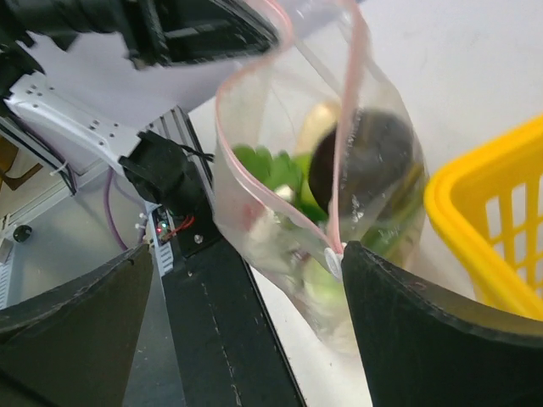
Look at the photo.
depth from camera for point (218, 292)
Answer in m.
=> Approx. 0.502 m
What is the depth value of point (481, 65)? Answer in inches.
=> Approx. 22.0 in
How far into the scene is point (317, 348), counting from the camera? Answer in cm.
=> Approx. 41.2 cm
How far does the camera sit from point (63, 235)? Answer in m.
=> Approx. 0.740 m
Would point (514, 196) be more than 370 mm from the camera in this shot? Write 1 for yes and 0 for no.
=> 0
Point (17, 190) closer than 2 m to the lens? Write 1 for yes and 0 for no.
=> 0
